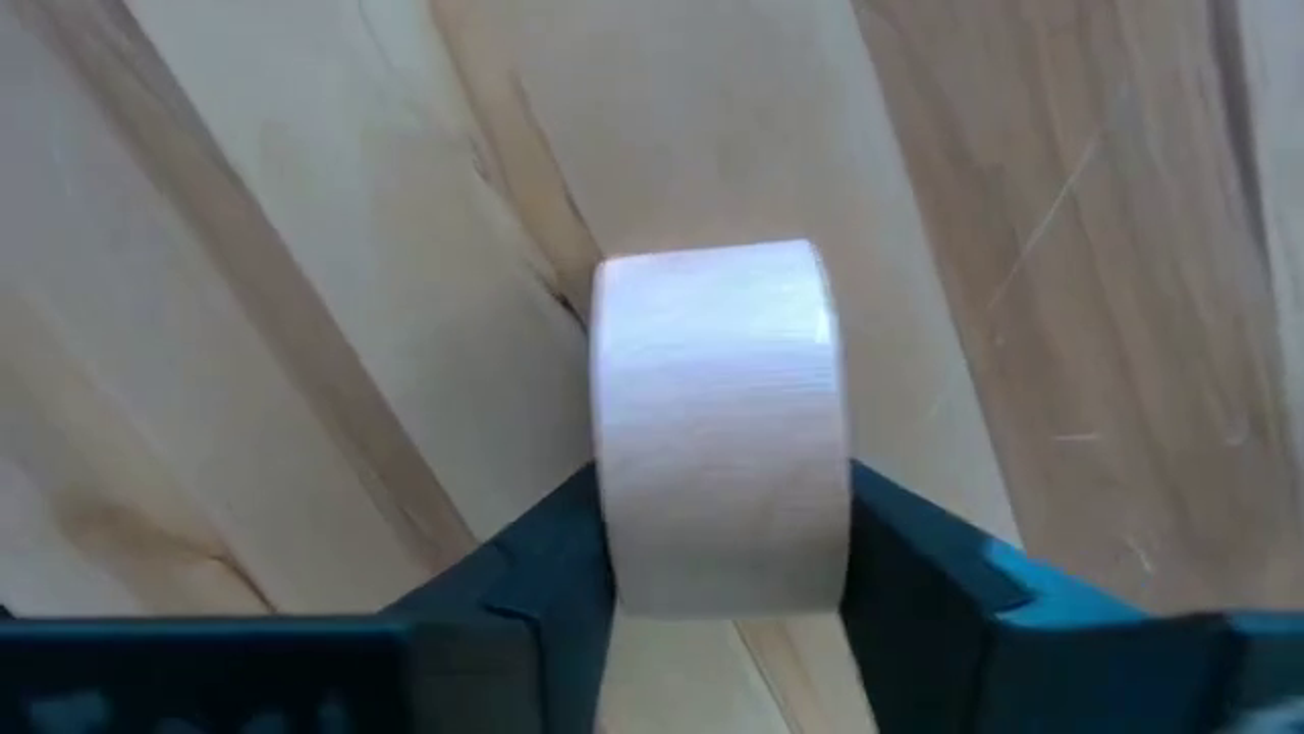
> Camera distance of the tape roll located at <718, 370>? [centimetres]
Roughly 8.6 centimetres from the viewpoint.
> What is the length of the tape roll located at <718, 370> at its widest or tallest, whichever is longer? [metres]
Roughly 0.052 metres at its longest.
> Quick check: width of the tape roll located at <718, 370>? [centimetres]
Best guess: 3.2 centimetres.
